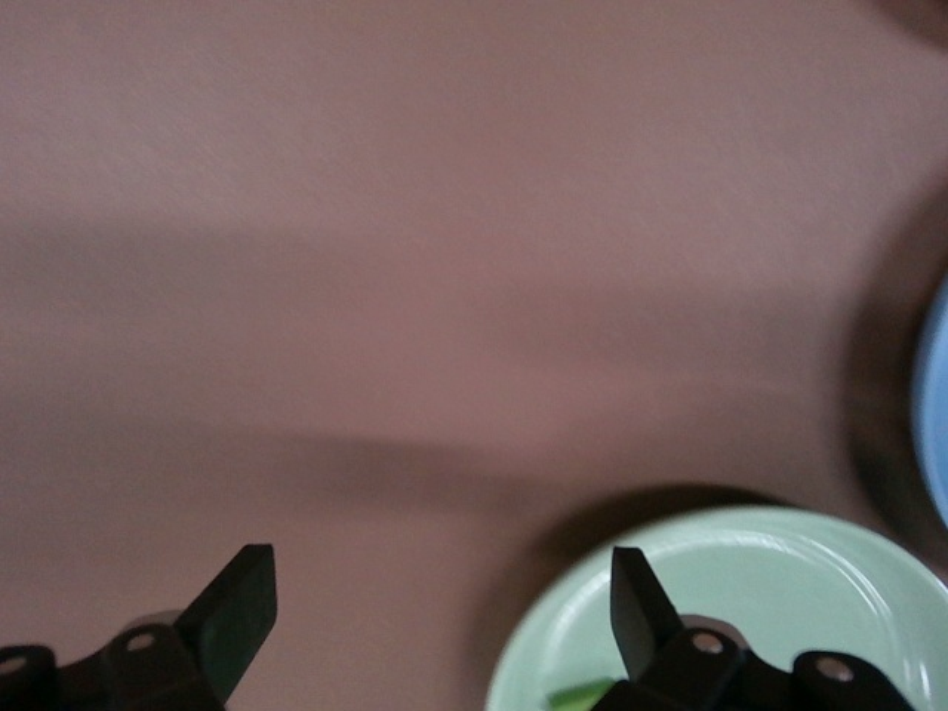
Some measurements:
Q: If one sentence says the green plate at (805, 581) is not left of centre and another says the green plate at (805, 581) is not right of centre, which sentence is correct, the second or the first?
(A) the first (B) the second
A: (A) the first
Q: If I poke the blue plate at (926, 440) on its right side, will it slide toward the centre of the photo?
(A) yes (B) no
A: (A) yes
